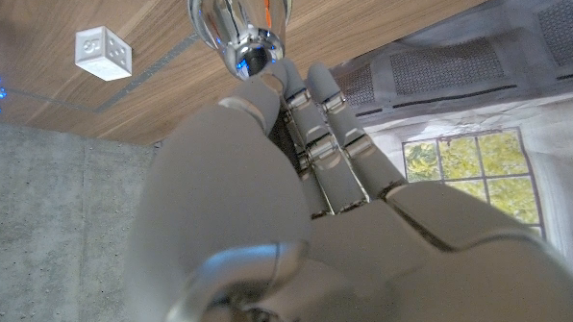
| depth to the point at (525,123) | 0.333m |
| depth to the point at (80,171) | 0.743m |
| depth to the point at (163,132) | 0.806m |
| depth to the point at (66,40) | 0.372m |
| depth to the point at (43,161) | 0.670m |
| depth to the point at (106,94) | 0.535m |
